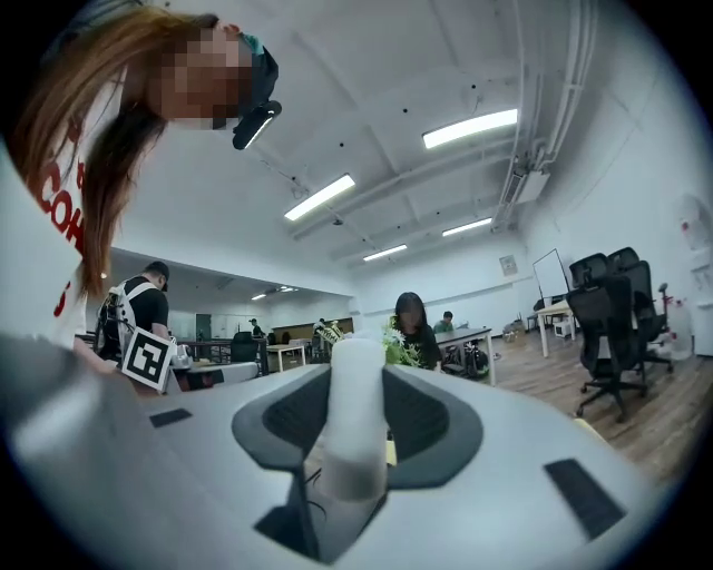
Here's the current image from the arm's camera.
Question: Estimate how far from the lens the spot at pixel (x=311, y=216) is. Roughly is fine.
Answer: approximately 3.5 m

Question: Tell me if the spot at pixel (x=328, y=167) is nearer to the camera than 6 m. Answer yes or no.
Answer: yes

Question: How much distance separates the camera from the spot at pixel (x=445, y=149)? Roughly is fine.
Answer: approximately 2.1 m

